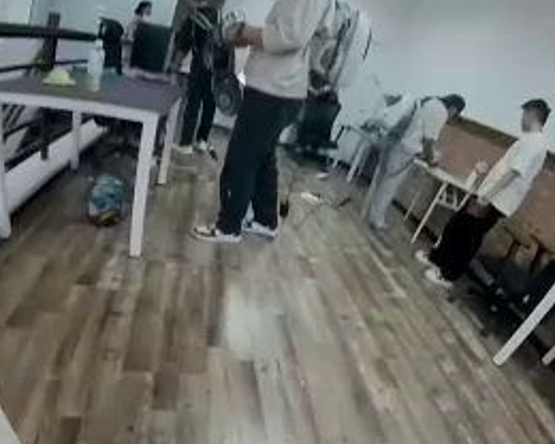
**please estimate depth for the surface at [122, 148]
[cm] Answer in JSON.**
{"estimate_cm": 283}

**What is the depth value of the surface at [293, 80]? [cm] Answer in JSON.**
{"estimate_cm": 159}

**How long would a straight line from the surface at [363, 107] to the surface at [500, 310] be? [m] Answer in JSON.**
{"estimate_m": 4.02}

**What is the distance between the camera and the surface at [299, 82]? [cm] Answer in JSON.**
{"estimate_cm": 162}

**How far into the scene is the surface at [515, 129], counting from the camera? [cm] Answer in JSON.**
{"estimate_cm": 274}

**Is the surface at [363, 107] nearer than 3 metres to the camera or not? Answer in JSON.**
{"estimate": false}

